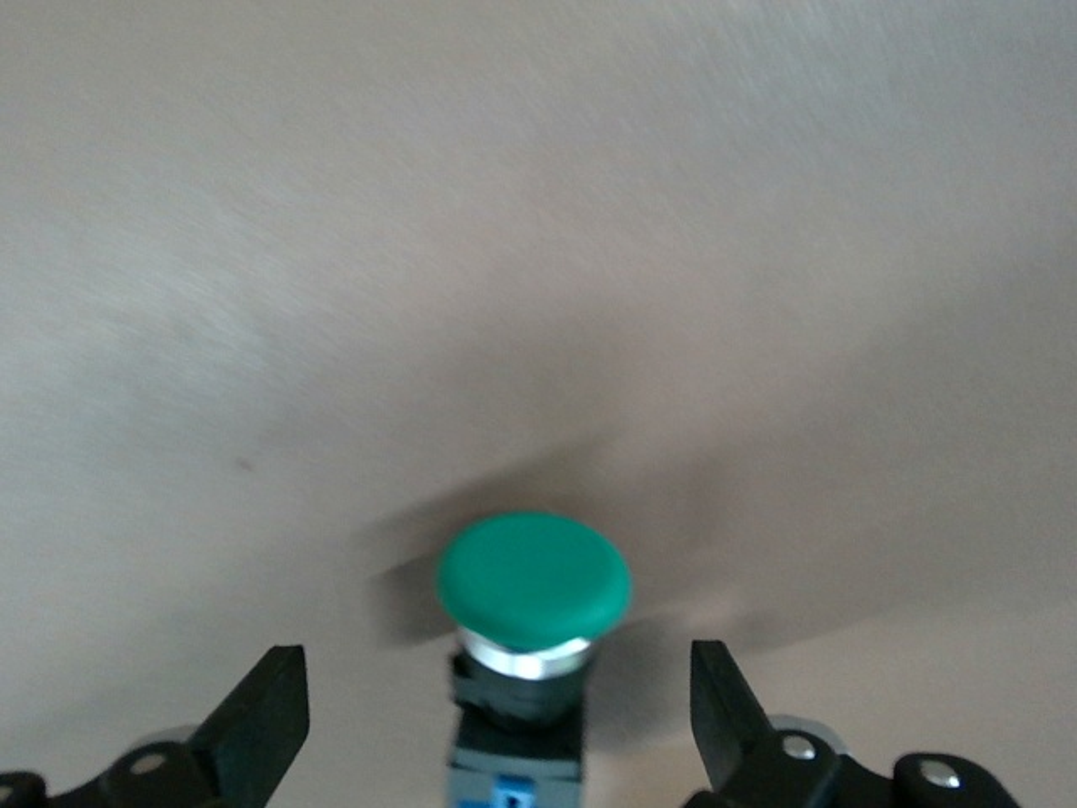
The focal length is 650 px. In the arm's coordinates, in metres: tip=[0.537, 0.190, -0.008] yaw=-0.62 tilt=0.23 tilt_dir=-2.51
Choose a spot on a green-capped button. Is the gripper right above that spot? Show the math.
Green-capped button: at (532, 581)
Where the gripper would land: (502, 657)
Gap right in the picture ≈ 0.011 m
Gap up in the picture ≈ 0.038 m
Picture right, in the arm's axes = (cos(yaw), sin(yaw)) = (cos(-0.62), sin(-0.62)) = (0.814, -0.581)
Picture up, in the arm's axes = (-sin(yaw), cos(yaw)) = (0.581, 0.814)
Move = gap right · picture right + gap up · picture up = 0.011 · (0.814, -0.581) + 0.038 · (0.581, 0.814) = (0.031, 0.025) m
Goal = tip + move = (0.537, 0.190) + (0.031, 0.025) = (0.568, 0.215) m
Distance to move = √(0.031² + 0.025²) = 0.040 m
Lined up (within 0.02 m)? 0.040 ≥ 0.02, so no
